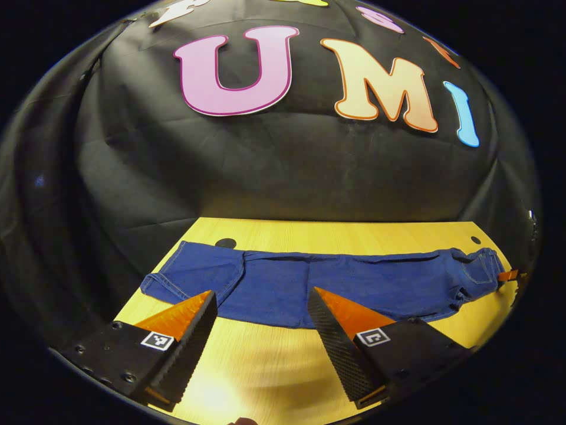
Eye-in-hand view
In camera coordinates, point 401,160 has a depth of 42.5 centimetres.
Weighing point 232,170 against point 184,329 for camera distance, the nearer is point 184,329.
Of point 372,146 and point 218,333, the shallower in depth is point 218,333.
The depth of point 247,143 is 42.7 centimetres.
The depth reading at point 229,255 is 40.3 centimetres.
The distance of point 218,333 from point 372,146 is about 55.3 centimetres.
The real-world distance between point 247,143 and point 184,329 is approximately 44.2 centimetres.
